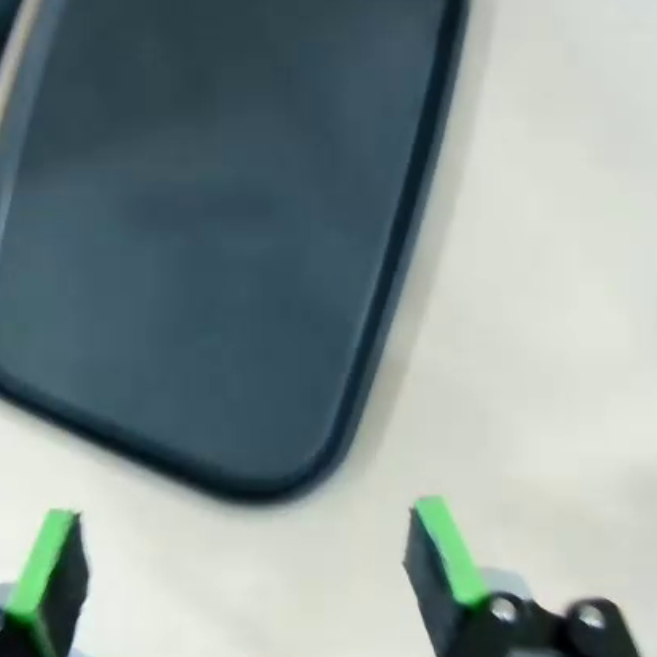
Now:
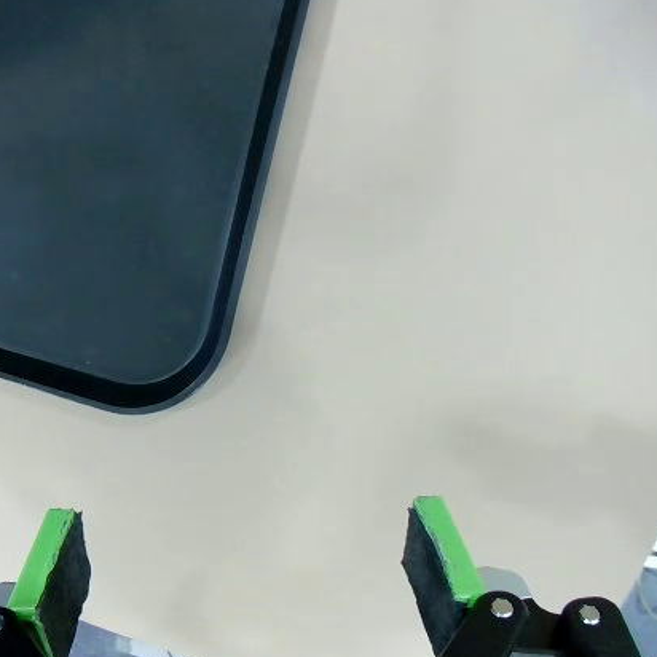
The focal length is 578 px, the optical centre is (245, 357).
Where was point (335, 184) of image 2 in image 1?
[479, 281]
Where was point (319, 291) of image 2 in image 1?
[453, 397]
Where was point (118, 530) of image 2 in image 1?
[211, 620]
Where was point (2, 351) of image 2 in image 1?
[108, 425]
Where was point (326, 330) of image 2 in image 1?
[456, 440]
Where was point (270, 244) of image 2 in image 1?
[404, 343]
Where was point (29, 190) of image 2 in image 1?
[149, 260]
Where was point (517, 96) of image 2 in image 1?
out of view
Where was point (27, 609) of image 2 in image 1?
on the gripper
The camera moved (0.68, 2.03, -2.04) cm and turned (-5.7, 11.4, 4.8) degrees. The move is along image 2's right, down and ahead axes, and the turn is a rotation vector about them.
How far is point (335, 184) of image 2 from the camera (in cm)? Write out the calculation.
Same point in image 1: (479, 281)
Lens distortion: too large to triangulate
Depth by eye ≈ 28.5 cm
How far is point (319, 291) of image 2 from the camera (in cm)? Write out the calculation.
Same point in image 1: (453, 397)
Lens distortion: too large to triangulate
Depth by eye ≈ 29.8 cm
